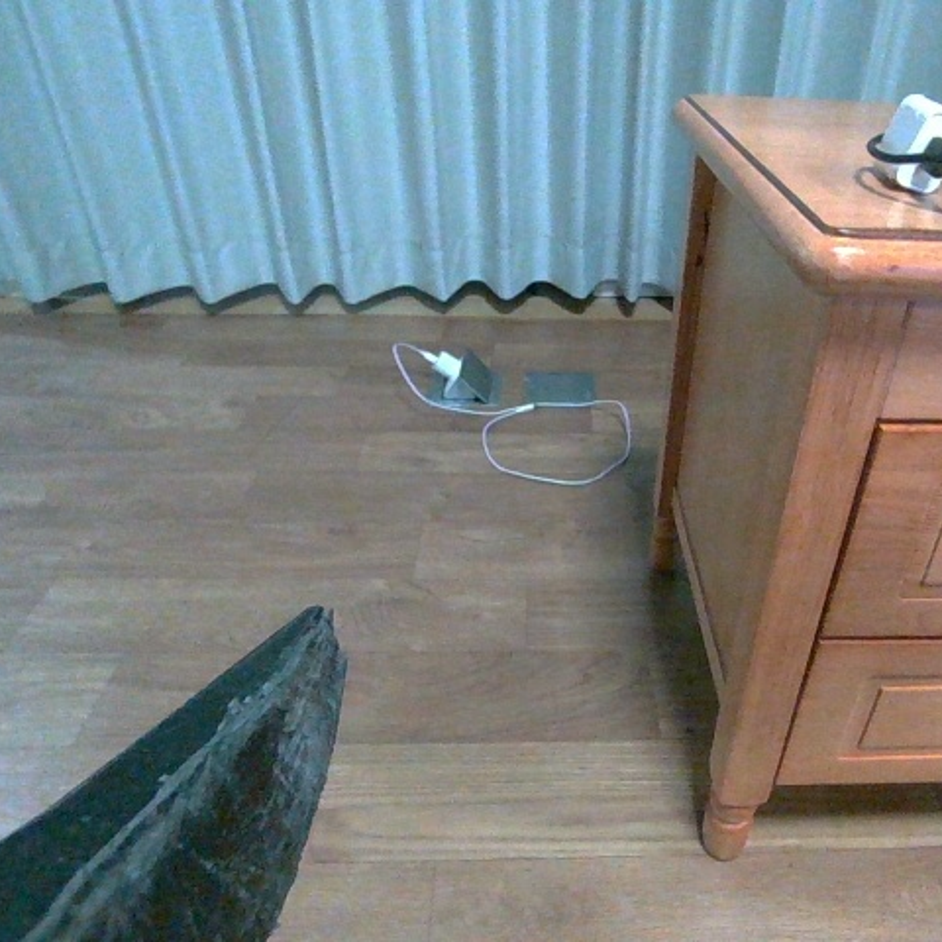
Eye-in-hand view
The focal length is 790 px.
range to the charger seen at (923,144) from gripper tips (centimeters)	36.8
